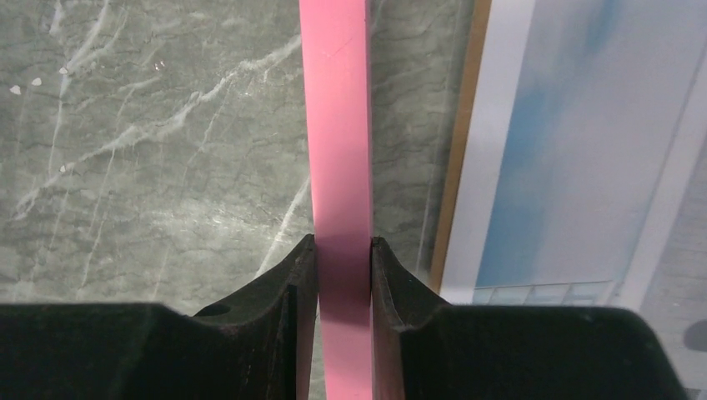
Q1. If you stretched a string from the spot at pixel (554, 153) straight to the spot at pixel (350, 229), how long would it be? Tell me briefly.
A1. Straight line: 8.4 centimetres.

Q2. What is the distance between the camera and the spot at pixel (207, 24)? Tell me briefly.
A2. 13.6 centimetres from the camera.

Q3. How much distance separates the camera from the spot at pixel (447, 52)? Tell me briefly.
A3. Maybe 13.3 centimetres.

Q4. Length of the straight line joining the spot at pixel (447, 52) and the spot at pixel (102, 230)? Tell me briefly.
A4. About 17.1 centimetres.

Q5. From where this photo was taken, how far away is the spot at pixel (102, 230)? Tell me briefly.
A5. 16.8 centimetres, roughly.

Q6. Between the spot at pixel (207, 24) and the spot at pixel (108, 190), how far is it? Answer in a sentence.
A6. They're about 8.7 centimetres apart.

